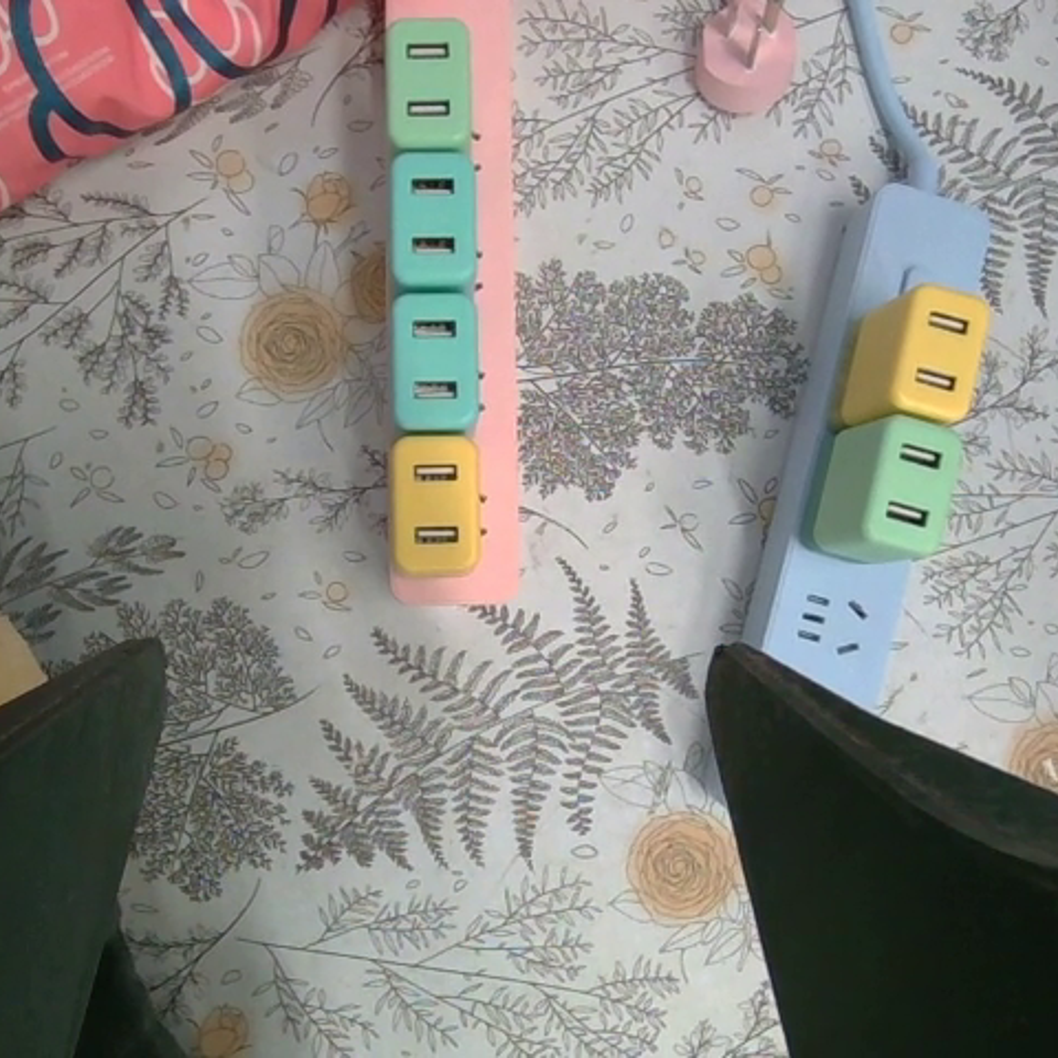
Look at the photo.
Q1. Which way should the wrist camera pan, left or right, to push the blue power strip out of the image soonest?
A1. left

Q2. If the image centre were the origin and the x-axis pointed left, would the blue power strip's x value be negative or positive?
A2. negative

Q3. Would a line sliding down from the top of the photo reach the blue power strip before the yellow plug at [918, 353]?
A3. no

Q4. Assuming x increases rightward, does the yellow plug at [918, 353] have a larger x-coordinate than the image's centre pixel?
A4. yes

